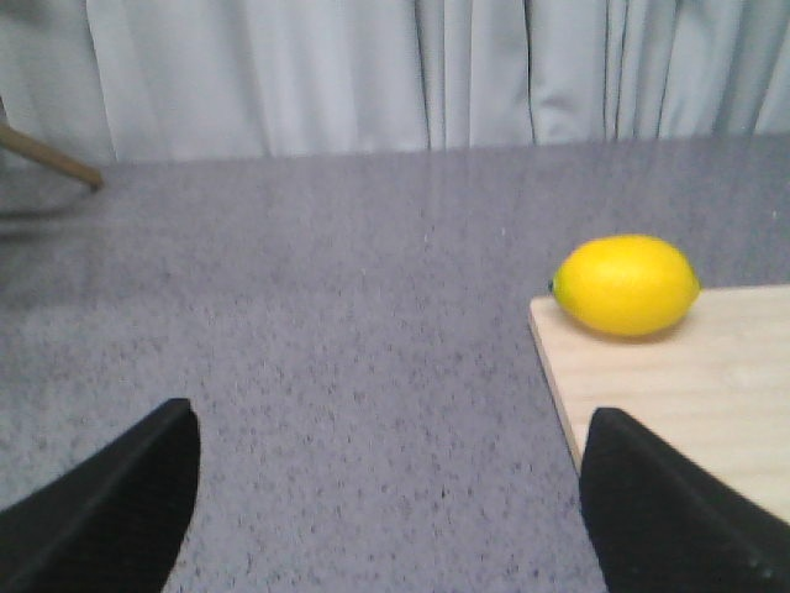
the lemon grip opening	63 millimetres.
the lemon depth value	369 millimetres.
